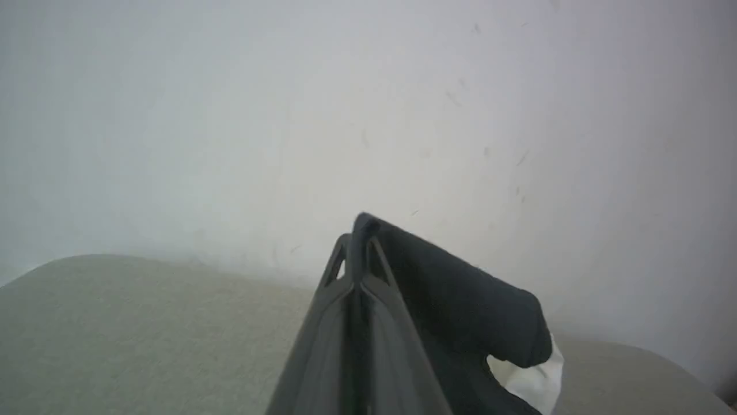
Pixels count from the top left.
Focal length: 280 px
Can you see whether the surface at column 106, row 195 or the surface at column 110, row 288 is farther from the camera?

The surface at column 106, row 195.

Need depth of the surface at column 645, row 256 from the camera.

530 millimeters.

What depth does the camera see the surface at column 154, row 70 at?

408 millimeters.

How much distance separates the camera from the surface at column 389, row 211?

493 millimeters.

Give me the direct distance from the surface at column 645, row 256 to the surface at column 110, row 288.

894 millimeters.

i need the depth for the surface at column 566, row 302

567 millimeters.

Say the depth of the surface at column 494, row 257.

527 millimeters.

